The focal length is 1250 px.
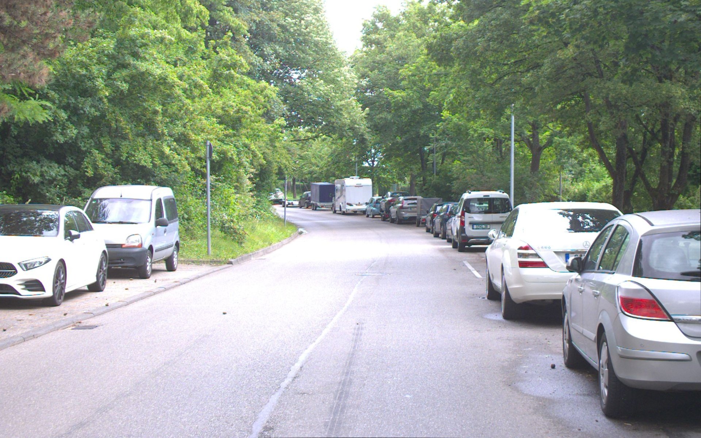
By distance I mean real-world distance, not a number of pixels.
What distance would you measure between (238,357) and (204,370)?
0.97 metres

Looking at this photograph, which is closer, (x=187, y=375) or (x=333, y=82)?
(x=187, y=375)

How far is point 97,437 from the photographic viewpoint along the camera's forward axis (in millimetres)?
8051

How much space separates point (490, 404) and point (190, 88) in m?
23.6

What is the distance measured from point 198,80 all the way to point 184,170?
2.44 metres

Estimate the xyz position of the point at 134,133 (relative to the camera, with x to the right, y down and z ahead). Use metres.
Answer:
(-5.35, -2.03, 31.36)

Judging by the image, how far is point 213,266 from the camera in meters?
28.6

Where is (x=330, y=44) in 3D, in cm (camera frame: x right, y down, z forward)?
(-91, -896, 6625)

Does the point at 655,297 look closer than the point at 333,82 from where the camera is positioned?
Yes

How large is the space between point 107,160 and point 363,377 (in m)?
20.8

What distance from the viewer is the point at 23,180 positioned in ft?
96.5

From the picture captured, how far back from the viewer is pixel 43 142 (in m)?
30.8

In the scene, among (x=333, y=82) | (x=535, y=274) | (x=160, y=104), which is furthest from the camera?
(x=333, y=82)

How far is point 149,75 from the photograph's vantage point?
102 ft

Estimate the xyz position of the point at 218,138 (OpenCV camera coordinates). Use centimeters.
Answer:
(-342, -198, 3290)

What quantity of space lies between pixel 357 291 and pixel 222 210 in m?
15.4

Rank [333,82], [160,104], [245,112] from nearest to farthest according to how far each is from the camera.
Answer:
[160,104] → [245,112] → [333,82]

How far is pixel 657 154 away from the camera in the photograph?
35.5 m

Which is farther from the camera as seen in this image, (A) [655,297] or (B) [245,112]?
(B) [245,112]

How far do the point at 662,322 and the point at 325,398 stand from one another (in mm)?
2904

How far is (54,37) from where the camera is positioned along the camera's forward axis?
719 inches

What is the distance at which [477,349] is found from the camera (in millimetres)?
12963

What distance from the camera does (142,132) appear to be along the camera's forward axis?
101ft
